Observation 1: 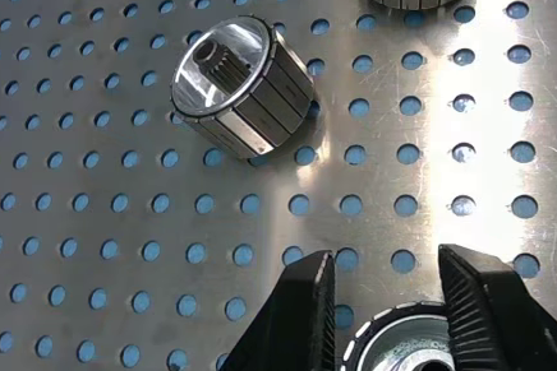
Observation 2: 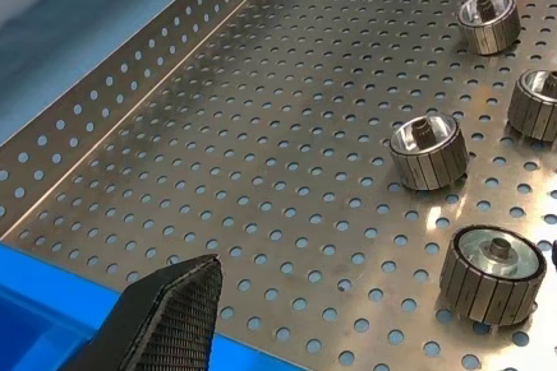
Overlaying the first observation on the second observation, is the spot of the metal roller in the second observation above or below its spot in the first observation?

below

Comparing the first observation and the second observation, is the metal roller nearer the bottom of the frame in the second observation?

yes

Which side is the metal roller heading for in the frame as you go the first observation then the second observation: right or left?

right

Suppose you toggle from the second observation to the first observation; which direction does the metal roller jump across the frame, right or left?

left

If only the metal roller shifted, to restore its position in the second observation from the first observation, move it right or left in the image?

right

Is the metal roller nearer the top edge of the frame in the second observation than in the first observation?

no

